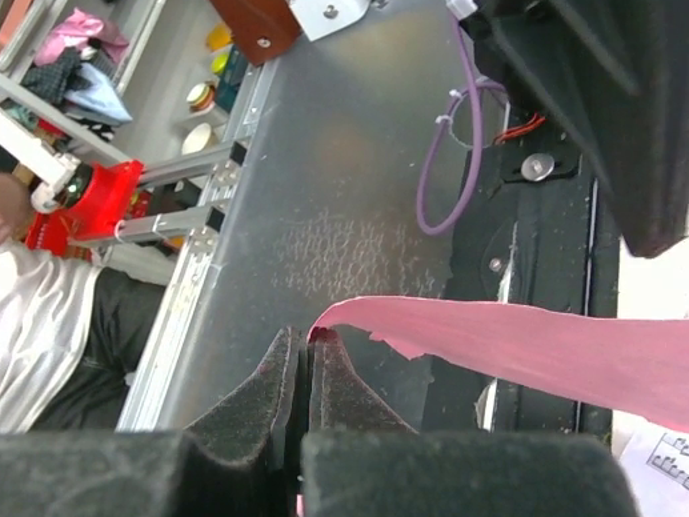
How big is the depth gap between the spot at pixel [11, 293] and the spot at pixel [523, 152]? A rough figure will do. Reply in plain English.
Roughly 43 cm farther from the camera.

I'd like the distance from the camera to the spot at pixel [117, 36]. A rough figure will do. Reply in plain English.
Around 199 cm.

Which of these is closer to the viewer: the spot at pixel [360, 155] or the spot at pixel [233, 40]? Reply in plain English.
The spot at pixel [360, 155] is nearer.

